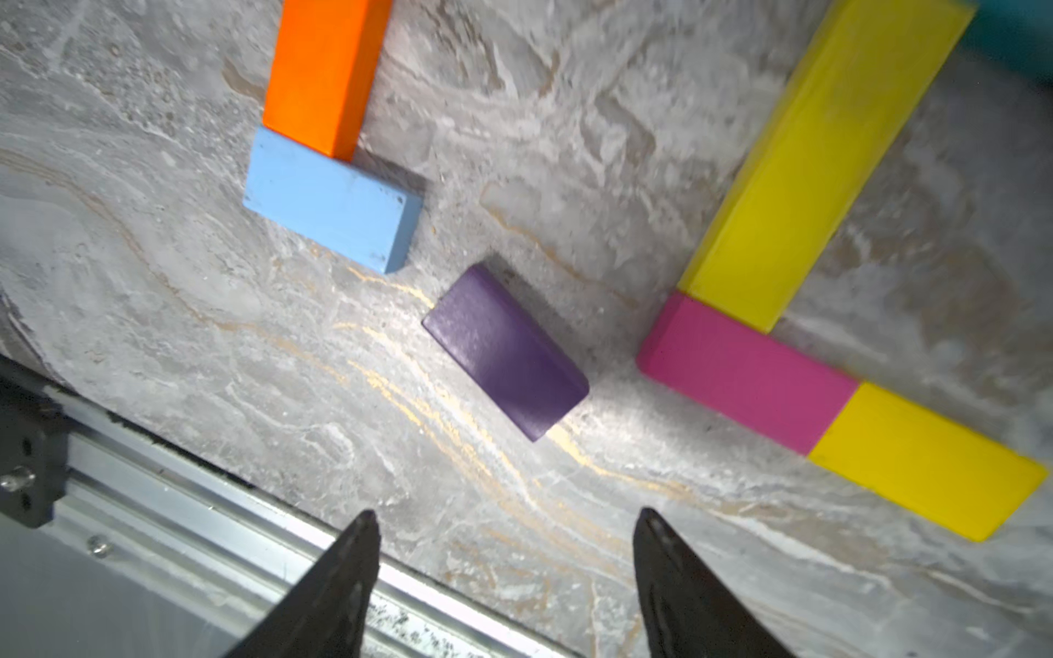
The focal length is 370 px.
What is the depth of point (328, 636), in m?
0.071
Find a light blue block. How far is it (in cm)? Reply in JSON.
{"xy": [330, 200], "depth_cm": 13.2}
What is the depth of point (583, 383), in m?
0.135
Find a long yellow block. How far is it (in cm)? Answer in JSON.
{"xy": [820, 165], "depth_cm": 10.6}
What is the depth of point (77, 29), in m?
0.148
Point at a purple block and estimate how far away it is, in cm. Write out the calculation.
Position in the image: (504, 353)
Opposite edges: (448, 291), (564, 414)
Size in the image = √((564 - 448)² + (414 - 291)²) = 169 px
Actual size ≈ 5.9 cm
Depth = focal length × actual size / size in the image = 370 × 5.9 / 169 = 12.9 cm
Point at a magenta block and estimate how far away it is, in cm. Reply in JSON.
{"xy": [741, 373], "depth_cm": 12.1}
